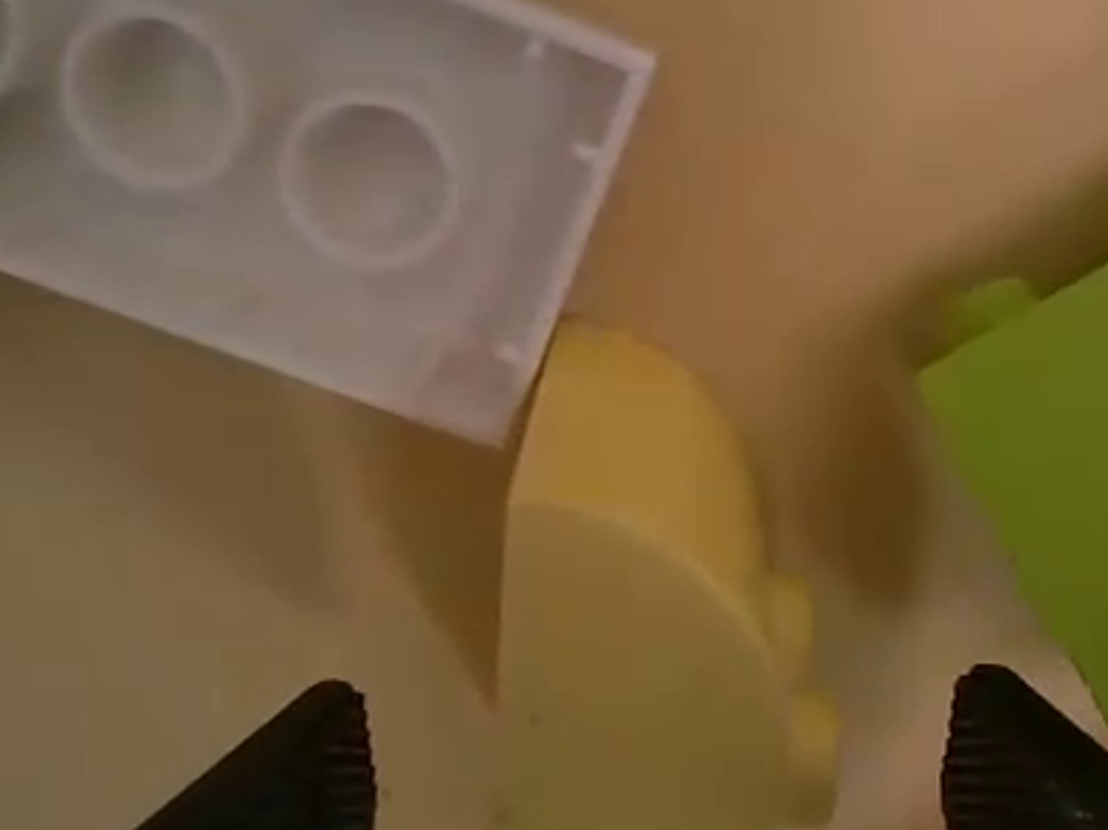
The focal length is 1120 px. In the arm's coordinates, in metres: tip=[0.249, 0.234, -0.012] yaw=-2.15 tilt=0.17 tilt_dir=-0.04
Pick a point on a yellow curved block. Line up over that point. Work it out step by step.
Yellow curved block: at (637, 777)
Going straight down, the gripper lands at: (663, 736)
Error right in the image ≈ 0.000 m
Error up in the image ≈ 0.009 m (measured in the arm's xy plane; from this camera angle, the point appears below the landing spot)
Image right, in the arm's axes = (cos(yaw), sin(yaw)) = (cos(-2.15), sin(-2.15)) = (-0.547, -0.837)
Image up, in the arm's axes = (-sin(yaw), cos(yaw)) = (0.837, -0.547)
Move = error right · image right + error up · image up = 0.000 · (-0.547, -0.837) + 0.009 · (0.837, -0.547) = (0.008, -0.005) m
Target = tip + move = (0.249, 0.234) + (0.008, -0.005) = (0.257, 0.229) m
Length of the move = √(0.008² + (-0.005)²) = 0.009 m
Lined up before the move (within 0.02 m)? 0.009 < 0.02, so yes
